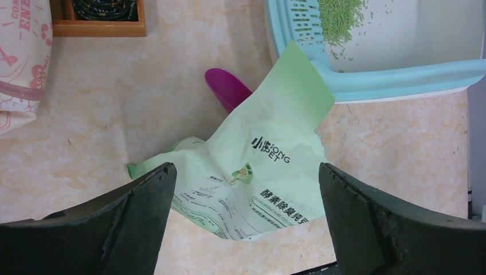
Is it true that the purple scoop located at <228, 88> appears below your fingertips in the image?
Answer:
No
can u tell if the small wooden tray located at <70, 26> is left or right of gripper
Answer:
Left
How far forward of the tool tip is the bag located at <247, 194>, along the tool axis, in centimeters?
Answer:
4.8cm
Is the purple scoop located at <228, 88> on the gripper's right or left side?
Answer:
Left
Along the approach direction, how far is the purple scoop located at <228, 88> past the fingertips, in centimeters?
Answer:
24.8cm
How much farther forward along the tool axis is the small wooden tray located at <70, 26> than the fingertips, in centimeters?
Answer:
24.4cm
